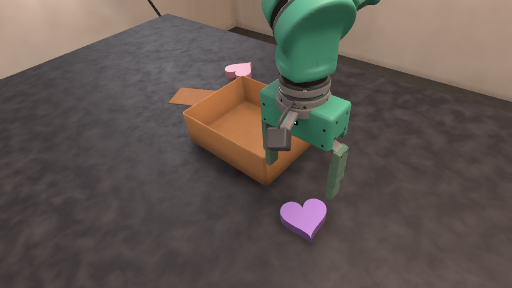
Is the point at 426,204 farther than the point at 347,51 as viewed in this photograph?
No

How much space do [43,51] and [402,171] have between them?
233.9cm

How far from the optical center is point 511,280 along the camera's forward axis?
48.9 centimetres

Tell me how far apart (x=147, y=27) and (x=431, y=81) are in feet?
6.336

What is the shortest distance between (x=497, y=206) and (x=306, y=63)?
1.745 feet

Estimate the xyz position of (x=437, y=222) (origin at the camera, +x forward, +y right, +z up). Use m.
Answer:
(0.575, 0.342, -0.148)

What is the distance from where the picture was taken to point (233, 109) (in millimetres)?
892

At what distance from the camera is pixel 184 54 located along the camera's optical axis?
3.953ft

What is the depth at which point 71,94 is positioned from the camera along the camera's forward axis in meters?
1.045

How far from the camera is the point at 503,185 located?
62.5 centimetres

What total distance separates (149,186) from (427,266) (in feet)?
1.891

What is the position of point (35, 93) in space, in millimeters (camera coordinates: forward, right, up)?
(1071, -773, 177)

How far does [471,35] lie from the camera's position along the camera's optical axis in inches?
74.92

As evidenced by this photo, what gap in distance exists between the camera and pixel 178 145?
801 mm

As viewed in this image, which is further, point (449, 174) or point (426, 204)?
point (449, 174)

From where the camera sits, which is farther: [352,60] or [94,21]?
[352,60]

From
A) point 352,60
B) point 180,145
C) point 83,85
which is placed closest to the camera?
point 180,145

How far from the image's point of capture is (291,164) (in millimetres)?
717

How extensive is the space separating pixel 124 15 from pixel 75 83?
1.525 meters

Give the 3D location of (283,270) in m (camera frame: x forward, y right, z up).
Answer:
(0.531, 0.048, -0.220)

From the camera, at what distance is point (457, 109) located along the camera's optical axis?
2.677ft

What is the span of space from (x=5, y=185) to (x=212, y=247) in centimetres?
56.2

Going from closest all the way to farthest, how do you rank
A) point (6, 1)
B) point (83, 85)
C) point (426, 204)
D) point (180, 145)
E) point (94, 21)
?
point (426, 204) → point (180, 145) → point (83, 85) → point (6, 1) → point (94, 21)
